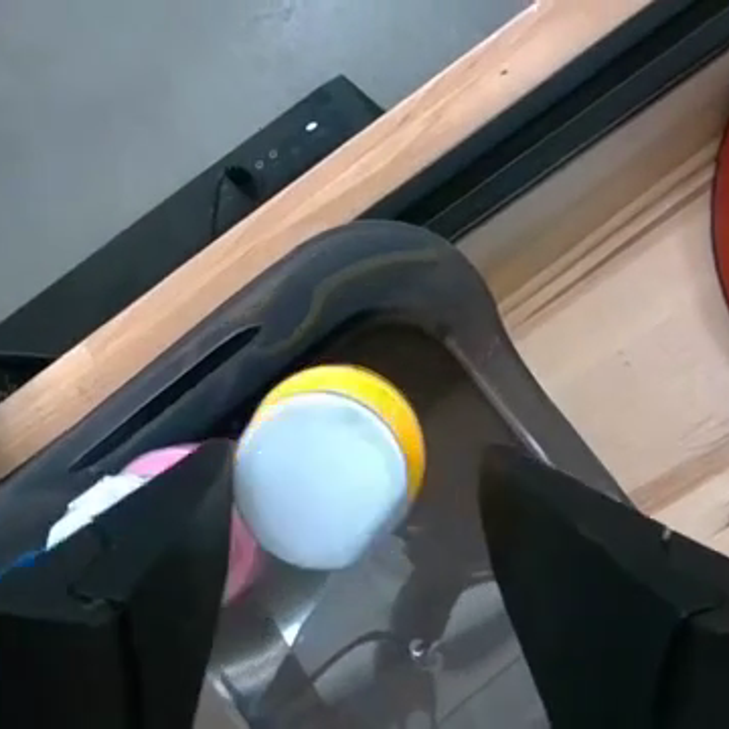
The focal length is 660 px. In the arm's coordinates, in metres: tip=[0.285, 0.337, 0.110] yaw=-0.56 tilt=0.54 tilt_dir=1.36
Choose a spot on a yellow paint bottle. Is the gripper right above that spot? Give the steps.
Yellow paint bottle: at (327, 464)
Going straight down, the gripper lands at: (358, 484)
Error right in the image: about -0.003 m
Error up in the image: about 0.003 m
Image right, in the arm's axes = (cos(yaw), sin(yaw)) = (cos(-0.56), sin(-0.56)) = (0.847, -0.531)
Image up, in the arm's axes = (-sin(yaw), cos(yaw)) = (0.531, 0.847)
Move = error right * image right + error up * image up = -0.003 * (0.847, -0.531) + 0.003 * (0.531, 0.847) = (-0.001, 0.004) m
Goal = tip + move = (0.285, 0.337) + (-0.001, 0.004) = (0.284, 0.341) m
Length of the move = sqrt((-0.001)^2 + 0.004^2) = 0.004 m
Lined up (within 0.02 m)? 0.004 < 0.02, so yes
